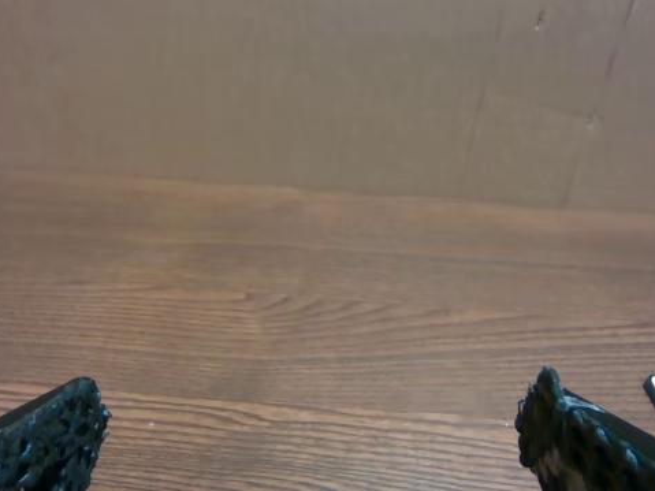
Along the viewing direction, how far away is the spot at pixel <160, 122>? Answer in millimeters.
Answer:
598 mm
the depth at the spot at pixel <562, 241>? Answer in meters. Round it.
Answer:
0.53 m
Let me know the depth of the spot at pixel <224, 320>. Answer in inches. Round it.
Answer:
15 in
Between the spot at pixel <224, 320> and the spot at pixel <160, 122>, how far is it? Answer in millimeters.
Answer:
352 mm
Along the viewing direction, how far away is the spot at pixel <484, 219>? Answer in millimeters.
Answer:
569 mm
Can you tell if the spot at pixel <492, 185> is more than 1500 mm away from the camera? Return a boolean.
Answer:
False
